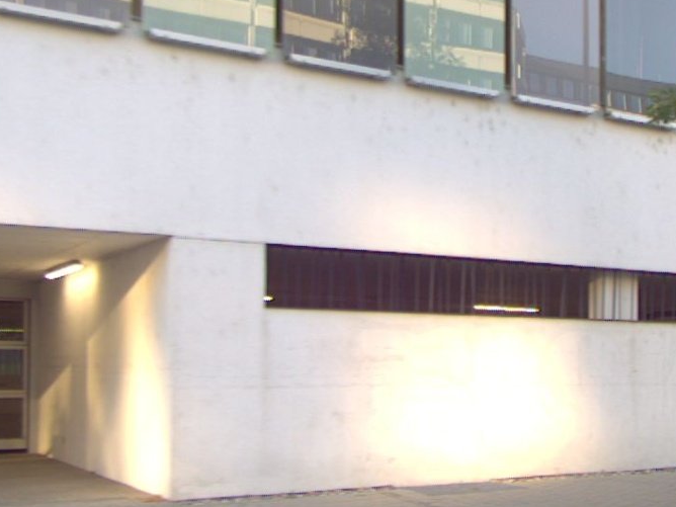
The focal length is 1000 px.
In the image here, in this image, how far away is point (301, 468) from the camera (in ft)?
31.3

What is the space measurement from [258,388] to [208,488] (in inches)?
39.7

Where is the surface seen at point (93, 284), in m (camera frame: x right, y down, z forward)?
(-2.71, 0.35, 11.24)

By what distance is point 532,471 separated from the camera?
10556mm

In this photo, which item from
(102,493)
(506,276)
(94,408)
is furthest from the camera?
(506,276)

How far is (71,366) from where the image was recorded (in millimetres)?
11937

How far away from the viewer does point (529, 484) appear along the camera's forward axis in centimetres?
949

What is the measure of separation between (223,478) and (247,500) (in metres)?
0.45

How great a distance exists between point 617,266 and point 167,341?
5861 millimetres

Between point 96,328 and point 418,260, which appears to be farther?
point 418,260

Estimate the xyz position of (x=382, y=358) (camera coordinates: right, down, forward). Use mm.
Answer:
(453, 1034, 10111)

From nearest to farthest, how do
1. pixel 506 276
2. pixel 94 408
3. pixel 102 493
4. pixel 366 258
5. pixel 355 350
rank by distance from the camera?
pixel 102 493, pixel 355 350, pixel 94 408, pixel 366 258, pixel 506 276

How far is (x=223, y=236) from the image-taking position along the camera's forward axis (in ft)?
30.8

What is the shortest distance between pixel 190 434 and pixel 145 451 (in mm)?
629

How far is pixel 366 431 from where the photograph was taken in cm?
993

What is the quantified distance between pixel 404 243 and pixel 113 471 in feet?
12.4

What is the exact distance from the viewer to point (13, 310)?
1386 cm

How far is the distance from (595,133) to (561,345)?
244cm

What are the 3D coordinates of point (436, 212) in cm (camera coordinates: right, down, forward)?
(105, -41, 1056)

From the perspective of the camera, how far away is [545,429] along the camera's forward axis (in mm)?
11047

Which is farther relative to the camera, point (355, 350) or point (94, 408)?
point (94, 408)

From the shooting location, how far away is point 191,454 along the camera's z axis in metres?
9.02

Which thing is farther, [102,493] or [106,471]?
[106,471]
